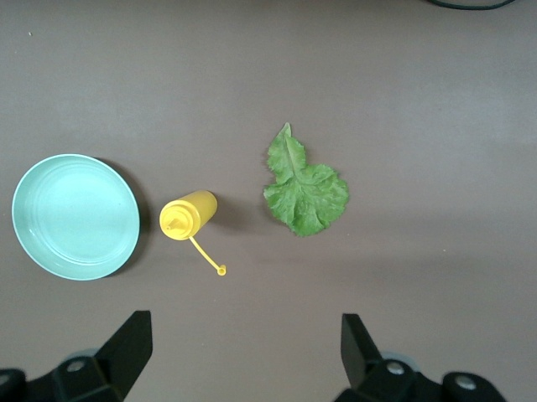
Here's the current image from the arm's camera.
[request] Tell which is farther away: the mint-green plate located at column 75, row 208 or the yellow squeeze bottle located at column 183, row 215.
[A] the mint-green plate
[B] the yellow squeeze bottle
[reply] [A] the mint-green plate
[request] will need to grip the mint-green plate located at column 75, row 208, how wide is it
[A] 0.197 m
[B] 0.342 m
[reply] [A] 0.197 m
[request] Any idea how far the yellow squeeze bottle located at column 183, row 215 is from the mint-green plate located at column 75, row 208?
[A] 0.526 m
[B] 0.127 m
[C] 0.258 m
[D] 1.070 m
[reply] [C] 0.258 m
